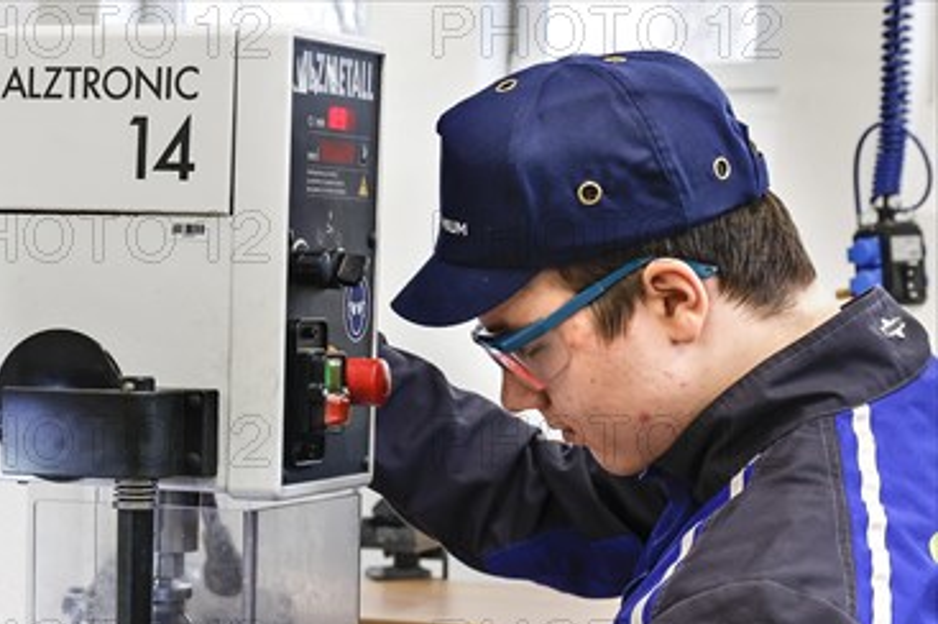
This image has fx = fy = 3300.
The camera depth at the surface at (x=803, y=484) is 2.2 metres.
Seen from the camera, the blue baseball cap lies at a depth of 2.2 metres.
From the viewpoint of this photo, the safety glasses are 2.3 metres away.
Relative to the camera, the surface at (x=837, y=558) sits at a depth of 2.1 metres.
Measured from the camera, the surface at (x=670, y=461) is 2.3 metres away.
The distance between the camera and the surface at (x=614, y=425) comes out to 2.3 metres.
